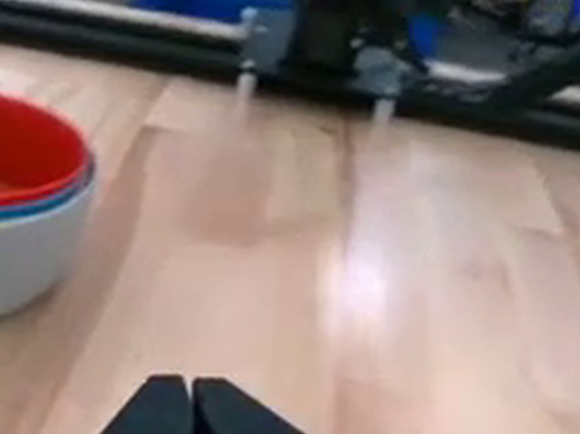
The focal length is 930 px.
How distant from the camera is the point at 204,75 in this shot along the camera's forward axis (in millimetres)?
753

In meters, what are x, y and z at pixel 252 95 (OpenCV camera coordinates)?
(-0.032, -0.095, 0.739)

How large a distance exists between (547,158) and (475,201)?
12.8 cm

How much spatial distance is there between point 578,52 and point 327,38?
186 millimetres

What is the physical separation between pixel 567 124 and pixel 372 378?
40.3 centimetres

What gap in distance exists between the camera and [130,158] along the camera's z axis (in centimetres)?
58.5

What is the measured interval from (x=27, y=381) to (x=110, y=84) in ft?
1.24

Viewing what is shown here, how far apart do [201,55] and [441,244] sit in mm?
294

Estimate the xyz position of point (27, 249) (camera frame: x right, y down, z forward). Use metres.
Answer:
(-0.109, 0.013, 0.372)

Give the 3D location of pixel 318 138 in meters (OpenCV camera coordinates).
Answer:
(0.017, -0.056, 0.681)

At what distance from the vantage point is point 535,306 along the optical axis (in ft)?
1.70

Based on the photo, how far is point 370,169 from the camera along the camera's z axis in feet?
2.11

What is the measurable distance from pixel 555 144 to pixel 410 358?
0.37m

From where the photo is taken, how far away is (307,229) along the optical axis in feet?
1.78

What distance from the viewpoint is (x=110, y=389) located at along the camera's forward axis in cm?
37.0

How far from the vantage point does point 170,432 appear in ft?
0.28

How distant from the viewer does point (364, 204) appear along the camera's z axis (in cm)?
59.2

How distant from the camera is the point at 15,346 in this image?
1.248ft

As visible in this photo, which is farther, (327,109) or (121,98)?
(327,109)
